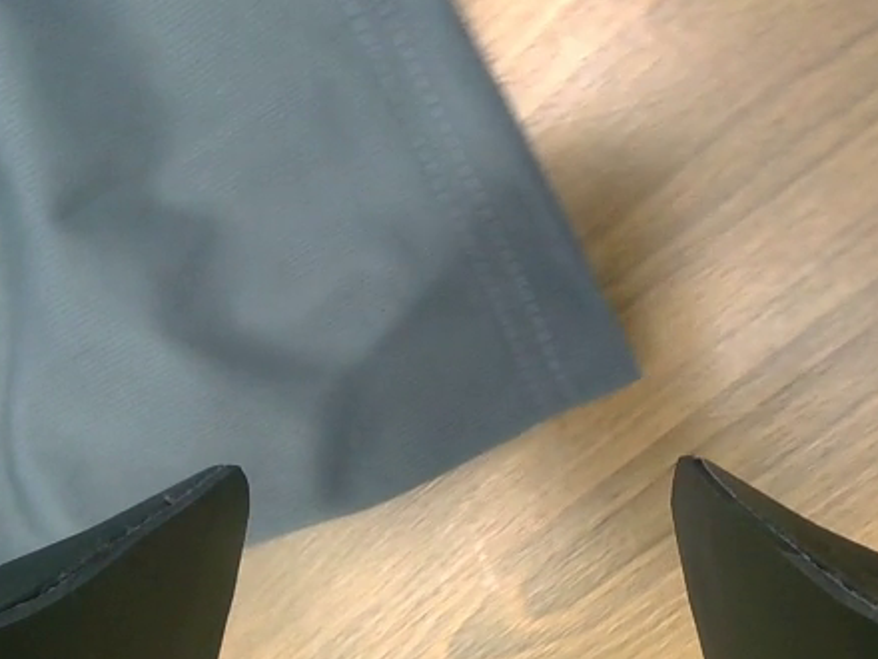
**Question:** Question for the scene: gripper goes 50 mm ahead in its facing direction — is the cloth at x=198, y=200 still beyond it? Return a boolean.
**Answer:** true

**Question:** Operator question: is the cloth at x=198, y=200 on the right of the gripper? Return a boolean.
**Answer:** false

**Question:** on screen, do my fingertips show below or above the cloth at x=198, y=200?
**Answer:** below

